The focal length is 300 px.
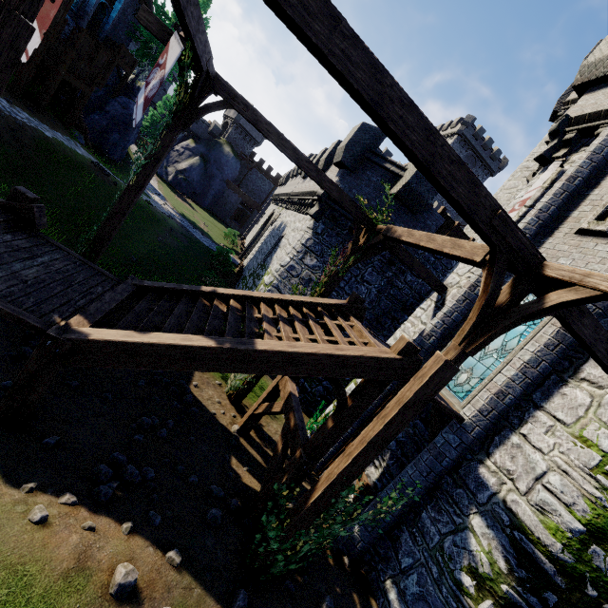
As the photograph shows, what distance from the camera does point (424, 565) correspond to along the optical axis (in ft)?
21.1

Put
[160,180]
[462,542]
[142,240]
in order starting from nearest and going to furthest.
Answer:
1. [462,542]
2. [142,240]
3. [160,180]

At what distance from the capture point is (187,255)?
68.0 ft

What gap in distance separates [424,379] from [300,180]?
23.7 meters

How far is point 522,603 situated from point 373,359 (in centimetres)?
487

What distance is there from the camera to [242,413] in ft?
35.0

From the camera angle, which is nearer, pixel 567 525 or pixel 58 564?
pixel 58 564

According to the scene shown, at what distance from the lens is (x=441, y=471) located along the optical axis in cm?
697

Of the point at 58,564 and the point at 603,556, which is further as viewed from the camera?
the point at 603,556

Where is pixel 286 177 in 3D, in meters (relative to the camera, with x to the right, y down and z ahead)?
(-2.05, -14.82, 35.53)

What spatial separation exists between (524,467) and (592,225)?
6112mm

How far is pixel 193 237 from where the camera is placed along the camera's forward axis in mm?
27203

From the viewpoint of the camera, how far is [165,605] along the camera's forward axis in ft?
12.8

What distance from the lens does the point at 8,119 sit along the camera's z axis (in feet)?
35.3

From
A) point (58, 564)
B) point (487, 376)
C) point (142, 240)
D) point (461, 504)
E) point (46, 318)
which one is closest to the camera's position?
point (58, 564)

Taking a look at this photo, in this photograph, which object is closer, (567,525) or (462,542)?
(567,525)

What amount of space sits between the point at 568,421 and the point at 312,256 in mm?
10782

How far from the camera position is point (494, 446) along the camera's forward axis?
6.68 meters

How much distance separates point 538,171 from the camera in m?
11.1

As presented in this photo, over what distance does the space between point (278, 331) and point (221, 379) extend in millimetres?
3879

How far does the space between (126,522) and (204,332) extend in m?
3.07

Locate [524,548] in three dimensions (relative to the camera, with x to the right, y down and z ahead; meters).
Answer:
(3.96, 4.38, 5.45)

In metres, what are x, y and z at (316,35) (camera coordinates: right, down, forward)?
(0.12, -2.57, 2.91)
